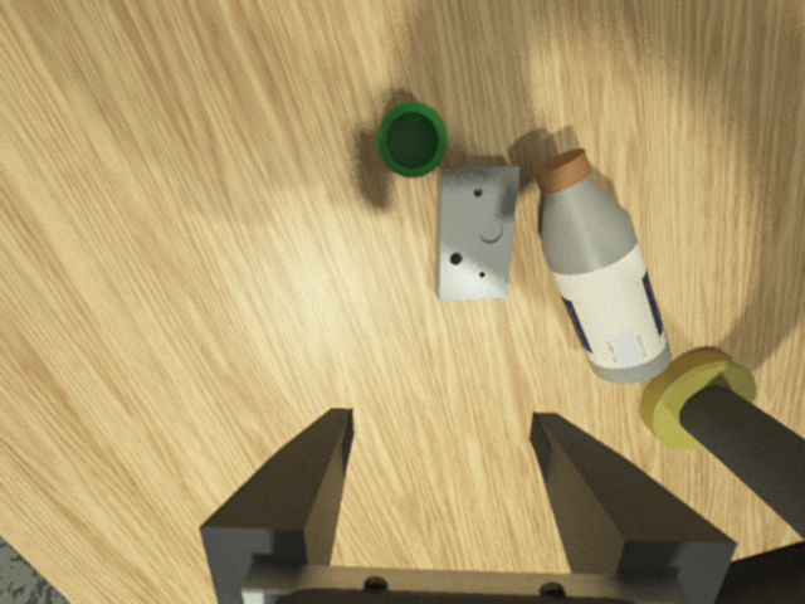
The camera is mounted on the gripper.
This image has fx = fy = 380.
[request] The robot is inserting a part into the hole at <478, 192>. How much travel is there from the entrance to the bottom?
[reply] 0.9 cm
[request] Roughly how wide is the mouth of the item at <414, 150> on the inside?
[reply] 3.0 cm
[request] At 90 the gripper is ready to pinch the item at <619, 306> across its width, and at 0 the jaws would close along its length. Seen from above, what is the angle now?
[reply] 61 degrees
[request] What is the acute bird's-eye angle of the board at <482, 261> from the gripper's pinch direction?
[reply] 90 degrees
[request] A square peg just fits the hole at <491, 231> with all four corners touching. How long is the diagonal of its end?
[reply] 1.6 cm
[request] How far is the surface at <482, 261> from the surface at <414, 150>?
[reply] 8.3 cm
